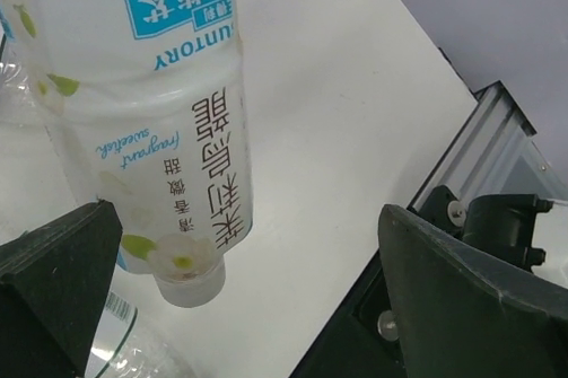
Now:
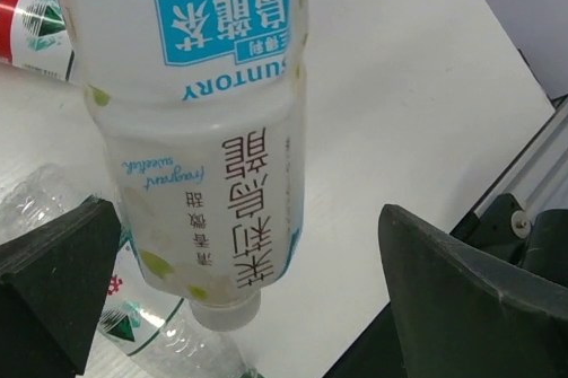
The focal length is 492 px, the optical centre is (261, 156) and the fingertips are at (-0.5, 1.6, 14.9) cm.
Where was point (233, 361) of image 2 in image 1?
out of view
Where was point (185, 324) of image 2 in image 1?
[136, 352]
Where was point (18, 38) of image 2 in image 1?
out of view
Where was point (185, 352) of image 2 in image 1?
out of view
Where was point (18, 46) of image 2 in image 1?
out of view
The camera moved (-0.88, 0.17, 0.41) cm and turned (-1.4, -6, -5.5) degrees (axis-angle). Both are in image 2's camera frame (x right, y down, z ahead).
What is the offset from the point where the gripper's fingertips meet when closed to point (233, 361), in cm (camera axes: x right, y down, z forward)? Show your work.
In image 1: out of view, so can't triangulate
Depth by eye ≈ 34.3 cm
Right of the camera = (x − centre x) × depth / focal length = (233 − 261) × 34.3 / 492 = -2.0 cm
Down from the camera = (y − centre y) × depth / focal length = (361 − 156) × 34.3 / 492 = 14.3 cm
From the fingertips = (right, down, depth) − fingertips = (-2.0, 14.3, 34.3) − (-0.5, 1.6, 14.9) = (-1.5, 12.7, 19.4) cm
Between the fingers? no
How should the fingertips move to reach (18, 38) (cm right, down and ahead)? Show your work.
In image 1: out of view, so can't triangulate
Depth by eye ≈ 31.3 cm
Right of the camera ≈ -15.6 cm
Down from the camera ≈ -7.6 cm
From the fingertips = (right, down, depth) − fingertips = (-15.6, -7.6, 31.3) − (-0.5, 1.6, 14.9) = (-15.1, -9.2, 16.4) cm
Between the fingers? no
